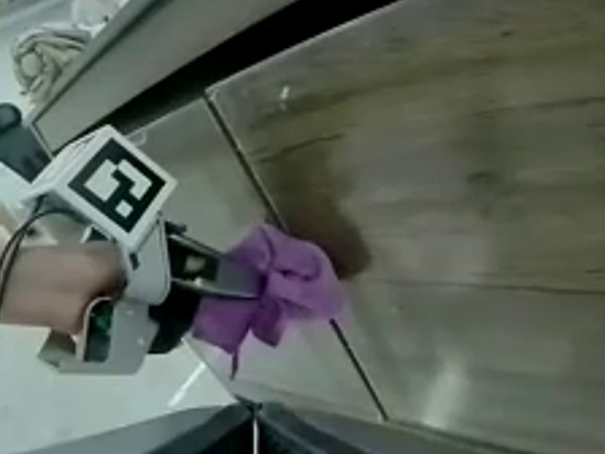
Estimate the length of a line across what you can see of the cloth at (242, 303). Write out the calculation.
True size ~ 12.8 cm
Edge pixels: (192, 332), (326, 256)
Apparent size = sqrt((326 - 192)**2 + (332 - 256)**2) = 154 px
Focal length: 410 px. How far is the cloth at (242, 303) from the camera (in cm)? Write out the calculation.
Distance from the camera = focal length * true size / apparent size = 410 * 12.8 / 154 = 34.1 cm
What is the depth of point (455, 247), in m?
0.263
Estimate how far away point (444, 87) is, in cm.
20.6
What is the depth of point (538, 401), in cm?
29.5
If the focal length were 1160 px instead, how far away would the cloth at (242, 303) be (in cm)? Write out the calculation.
Distance from the camera = focal length * true size / apparent size = 1160 * 12.8 / 154 = 96.4 cm
